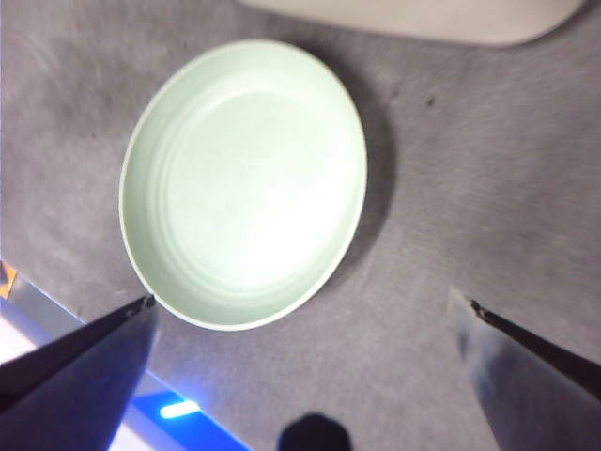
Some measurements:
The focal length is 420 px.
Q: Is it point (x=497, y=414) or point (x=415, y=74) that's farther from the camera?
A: point (x=415, y=74)
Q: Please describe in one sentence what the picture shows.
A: An empty pale green plate rests on a mottled grey surface between the robot's gripper fingers and a partly visible beige object, with a bright blue light at the lower left.
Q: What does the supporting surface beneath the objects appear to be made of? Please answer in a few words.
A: Stone or a concrete-like material
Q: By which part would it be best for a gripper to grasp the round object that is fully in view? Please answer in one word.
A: Rim
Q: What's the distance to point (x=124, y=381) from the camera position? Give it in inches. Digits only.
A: 4.2
